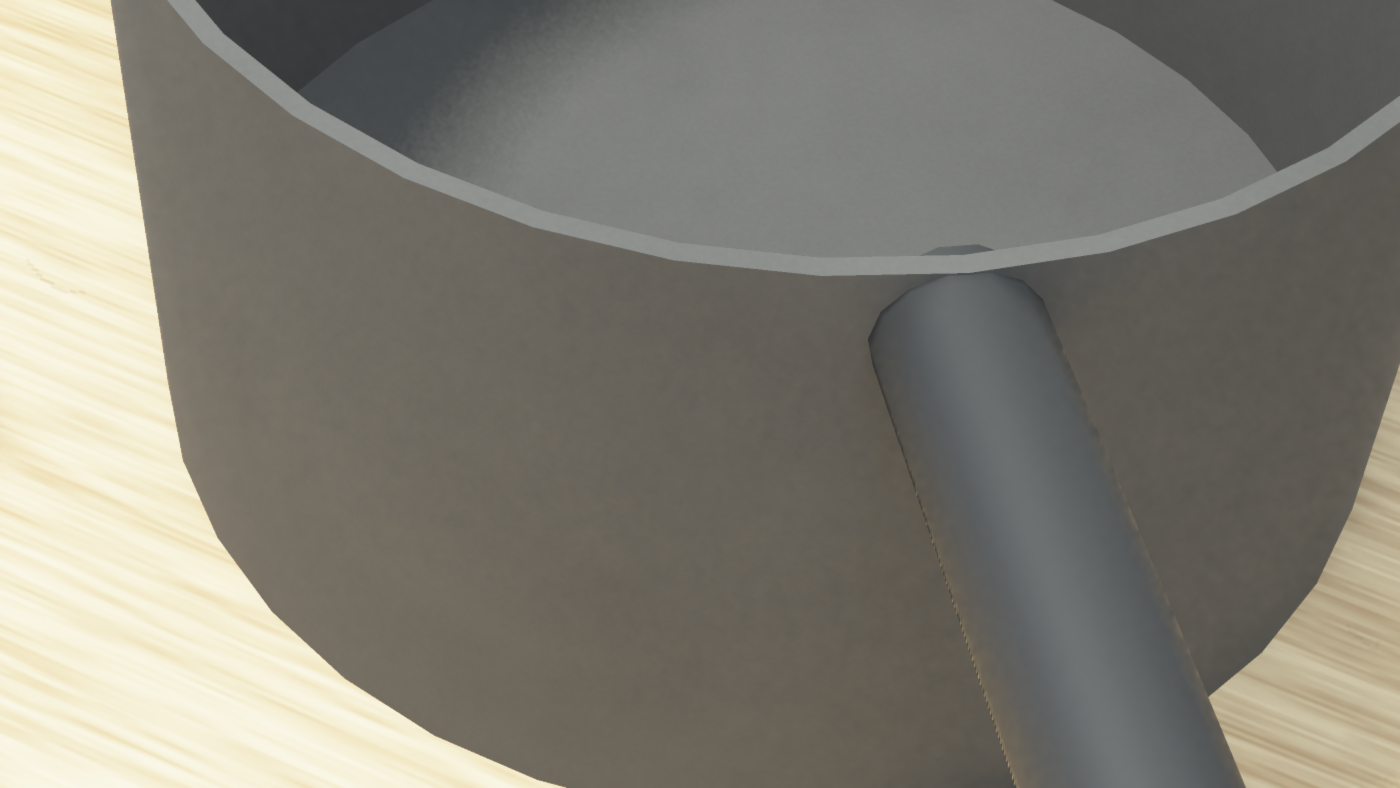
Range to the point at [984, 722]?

47.2 centimeters.

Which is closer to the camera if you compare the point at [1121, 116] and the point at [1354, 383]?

The point at [1354, 383].

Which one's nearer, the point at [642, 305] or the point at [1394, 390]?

The point at [642, 305].

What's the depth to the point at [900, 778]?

47.8 centimeters.

